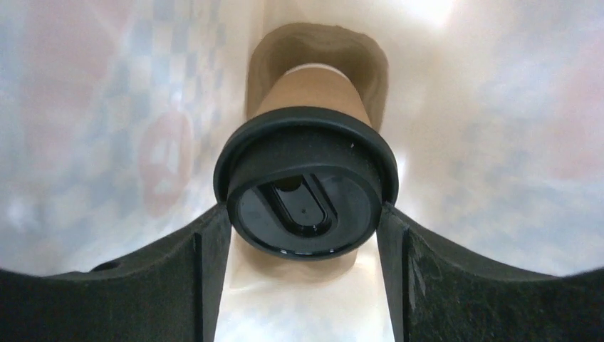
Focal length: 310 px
(1) distance from the surface at (285, 236) to the surface at (227, 204)?
Solution: Around 32 millimeters.
(2) distance from the surface at (218, 218) to the surface at (130, 319)?
Solution: Around 61 millimeters.
(3) distance from the surface at (340, 201) to the surface at (426, 273)?
Solution: Around 61 millimeters.
(4) Let me know whether the surface at (340, 201) is farther from the camera than 60 millimeters. Answer yes or no.
Solution: Yes
